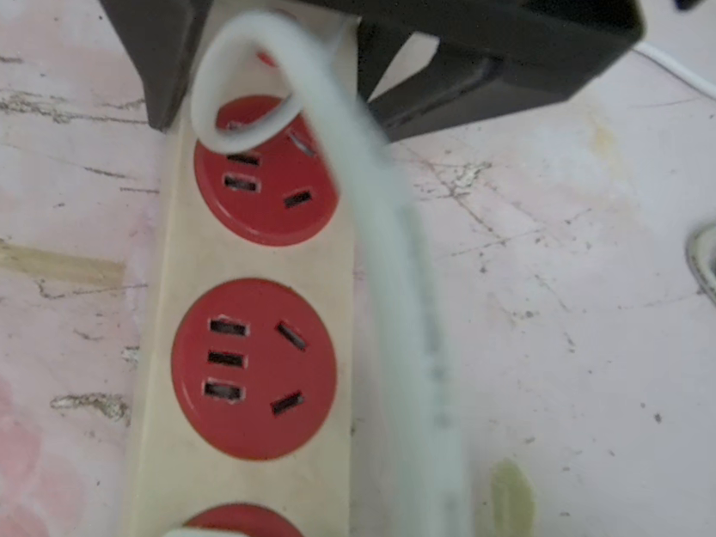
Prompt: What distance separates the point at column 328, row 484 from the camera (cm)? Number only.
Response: 12.0

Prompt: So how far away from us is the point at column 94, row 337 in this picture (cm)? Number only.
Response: 14.5

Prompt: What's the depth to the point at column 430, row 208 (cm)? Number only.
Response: 19.5

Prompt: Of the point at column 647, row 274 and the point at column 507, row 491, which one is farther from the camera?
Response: point at column 647, row 274

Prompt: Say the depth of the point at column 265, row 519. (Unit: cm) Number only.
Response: 11.2

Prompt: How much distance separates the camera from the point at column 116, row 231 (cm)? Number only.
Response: 15.6

